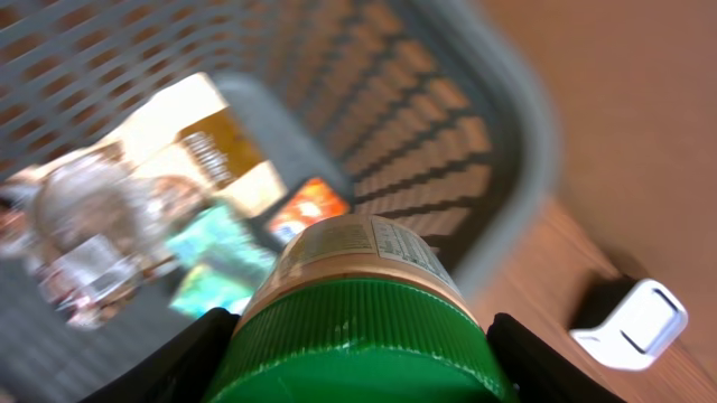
the surface at (126, 78) depth value	30.7 cm
nearer item, the surface at (248, 213) vs the surface at (413, 158)	the surface at (413, 158)
depth of the surface at (276, 354)	6.1 cm
